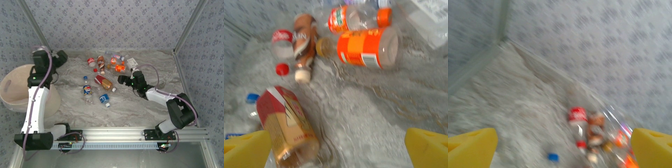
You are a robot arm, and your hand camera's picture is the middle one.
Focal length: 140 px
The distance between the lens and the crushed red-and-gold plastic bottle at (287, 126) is 0.200 metres.
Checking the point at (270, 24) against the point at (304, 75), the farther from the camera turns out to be the point at (270, 24).
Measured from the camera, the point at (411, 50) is 0.213 metres away.
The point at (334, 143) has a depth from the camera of 0.215 metres.
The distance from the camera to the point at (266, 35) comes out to 0.558 metres.
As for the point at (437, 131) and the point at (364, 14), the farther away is the point at (364, 14).
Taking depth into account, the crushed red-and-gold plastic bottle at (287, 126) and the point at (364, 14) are 0.232 metres apart.
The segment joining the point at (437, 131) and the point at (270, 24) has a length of 0.686 metres.
